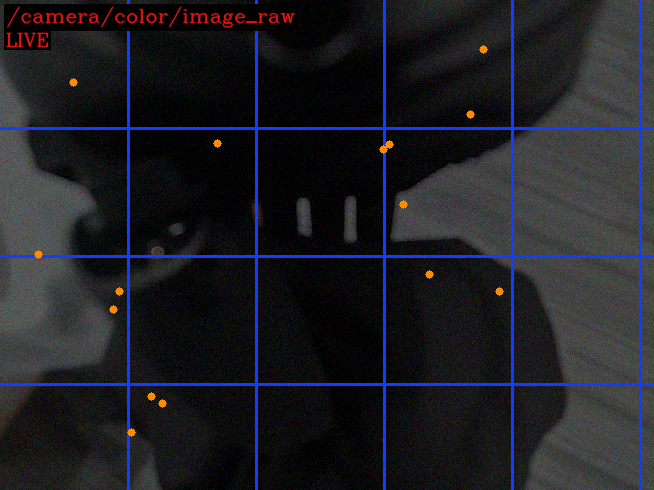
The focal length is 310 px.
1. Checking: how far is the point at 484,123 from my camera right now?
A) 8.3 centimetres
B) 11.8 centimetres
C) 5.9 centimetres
C)
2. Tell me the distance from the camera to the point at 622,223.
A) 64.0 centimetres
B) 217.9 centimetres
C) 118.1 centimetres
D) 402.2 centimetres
A)
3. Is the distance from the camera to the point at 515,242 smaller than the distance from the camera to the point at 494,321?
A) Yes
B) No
B)
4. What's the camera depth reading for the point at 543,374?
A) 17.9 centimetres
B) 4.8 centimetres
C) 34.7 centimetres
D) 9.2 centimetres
D)
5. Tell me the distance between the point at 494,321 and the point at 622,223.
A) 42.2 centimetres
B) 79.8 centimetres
B)
